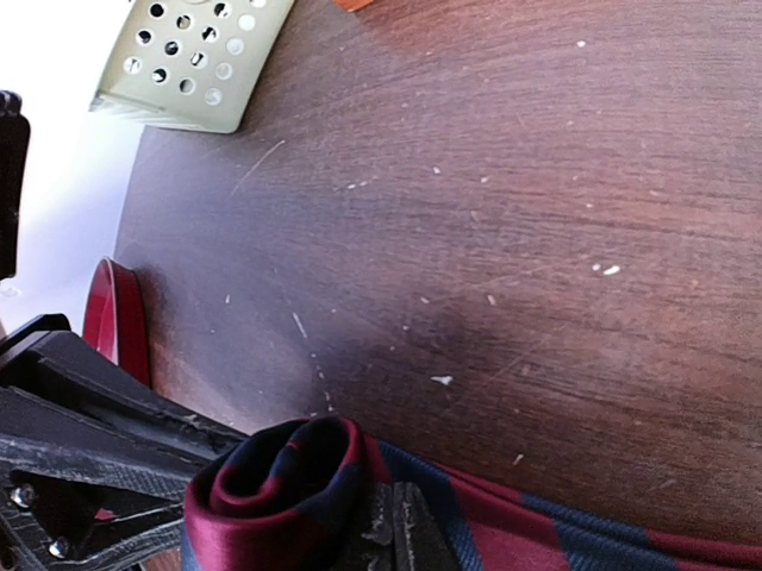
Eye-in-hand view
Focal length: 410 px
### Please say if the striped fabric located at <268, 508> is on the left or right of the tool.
I'm going with left.

